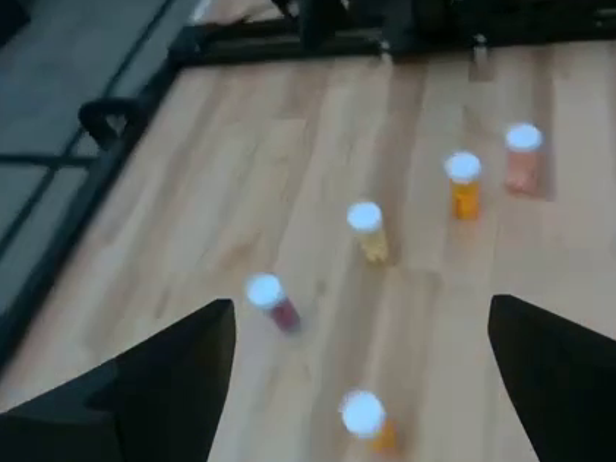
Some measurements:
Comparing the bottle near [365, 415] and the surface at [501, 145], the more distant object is the surface at [501, 145].
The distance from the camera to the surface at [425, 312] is 0.385 m.
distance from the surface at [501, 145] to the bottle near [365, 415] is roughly 0.302 m
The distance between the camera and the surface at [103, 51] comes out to 2.601 m.
